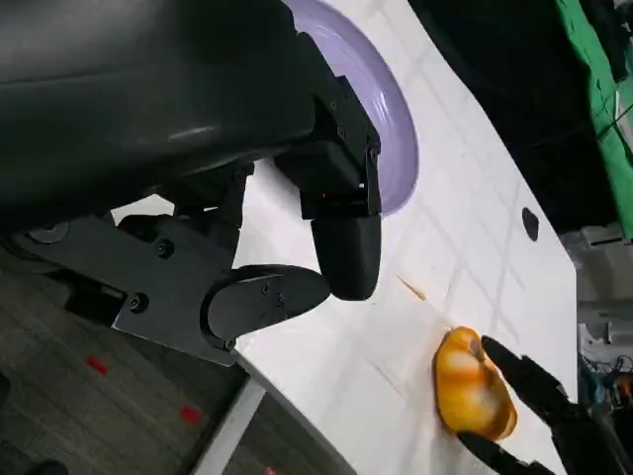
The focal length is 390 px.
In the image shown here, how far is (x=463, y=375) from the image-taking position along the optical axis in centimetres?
35.5

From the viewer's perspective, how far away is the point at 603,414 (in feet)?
0.995

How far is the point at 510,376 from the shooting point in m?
0.350

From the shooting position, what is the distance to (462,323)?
0.426 metres

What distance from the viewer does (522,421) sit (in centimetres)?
45.1

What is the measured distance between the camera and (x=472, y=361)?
14.30 inches

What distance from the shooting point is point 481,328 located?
44.8 cm

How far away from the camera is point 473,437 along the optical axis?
33.9 cm

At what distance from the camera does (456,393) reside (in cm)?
35.1
